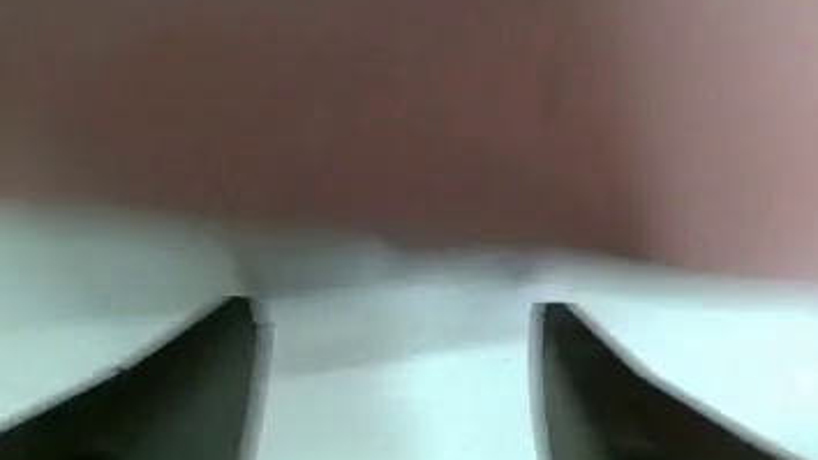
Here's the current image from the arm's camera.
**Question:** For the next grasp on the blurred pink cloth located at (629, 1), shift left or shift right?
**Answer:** Right.

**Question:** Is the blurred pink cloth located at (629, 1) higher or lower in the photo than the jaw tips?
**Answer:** Higher.

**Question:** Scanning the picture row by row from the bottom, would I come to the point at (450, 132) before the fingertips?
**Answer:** No.

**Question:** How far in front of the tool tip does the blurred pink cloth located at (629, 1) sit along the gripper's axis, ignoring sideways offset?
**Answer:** Roughly 0.3 inches.

